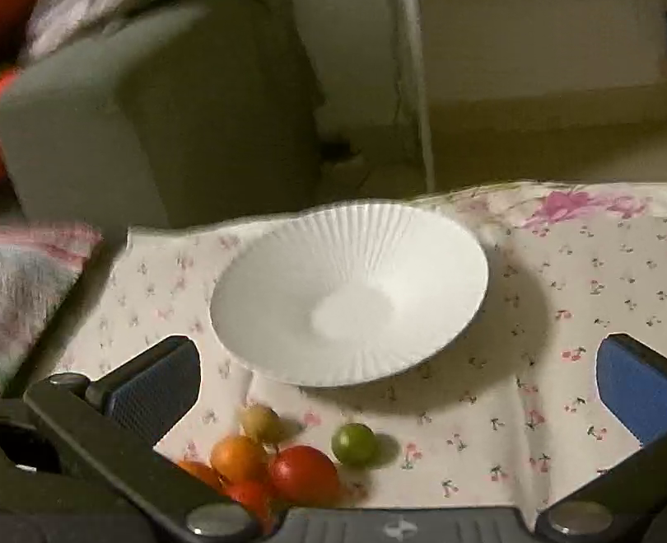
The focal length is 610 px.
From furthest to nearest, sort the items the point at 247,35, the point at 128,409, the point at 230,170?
the point at 247,35 → the point at 230,170 → the point at 128,409

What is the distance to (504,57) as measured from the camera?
1.34 m

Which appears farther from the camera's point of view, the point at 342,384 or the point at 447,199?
the point at 447,199

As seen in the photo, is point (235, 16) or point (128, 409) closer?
point (128, 409)

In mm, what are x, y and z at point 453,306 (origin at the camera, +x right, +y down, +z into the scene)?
(86, 26, 438)

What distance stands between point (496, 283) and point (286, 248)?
7.07 inches

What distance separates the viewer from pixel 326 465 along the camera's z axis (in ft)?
1.16

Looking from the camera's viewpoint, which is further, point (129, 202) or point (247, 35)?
point (247, 35)

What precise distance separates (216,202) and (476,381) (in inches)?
16.41

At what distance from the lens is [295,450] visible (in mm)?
356

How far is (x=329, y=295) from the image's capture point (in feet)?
1.67

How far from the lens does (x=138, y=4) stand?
70.6 cm

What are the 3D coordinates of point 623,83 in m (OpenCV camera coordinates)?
(0.721, -0.459, 1.353)

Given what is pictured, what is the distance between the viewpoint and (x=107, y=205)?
2.005 feet

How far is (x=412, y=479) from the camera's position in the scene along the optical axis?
1.179ft

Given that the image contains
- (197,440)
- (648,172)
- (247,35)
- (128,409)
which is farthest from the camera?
(648,172)

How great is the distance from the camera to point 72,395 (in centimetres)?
8.7

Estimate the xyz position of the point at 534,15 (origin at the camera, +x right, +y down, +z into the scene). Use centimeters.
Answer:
(46.0, -58.7, 127.0)

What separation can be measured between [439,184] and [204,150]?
0.73m

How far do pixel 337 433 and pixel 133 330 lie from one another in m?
0.24

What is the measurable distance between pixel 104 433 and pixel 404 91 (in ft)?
3.86

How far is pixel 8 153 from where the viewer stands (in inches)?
23.19

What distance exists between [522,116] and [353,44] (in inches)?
17.95
